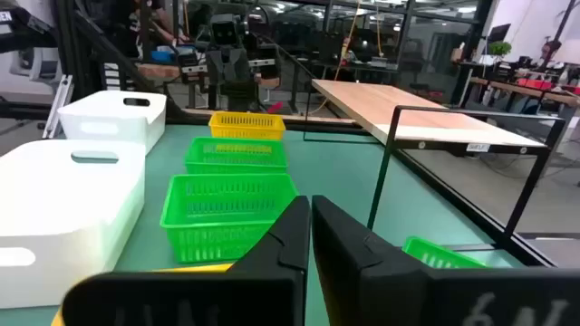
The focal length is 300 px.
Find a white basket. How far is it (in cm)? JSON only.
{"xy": [97, 118], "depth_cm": 47.9}
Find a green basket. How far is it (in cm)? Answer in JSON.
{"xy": [224, 207], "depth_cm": 40.2}
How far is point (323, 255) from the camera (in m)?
0.088
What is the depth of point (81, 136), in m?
0.488
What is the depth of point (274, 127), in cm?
66.4
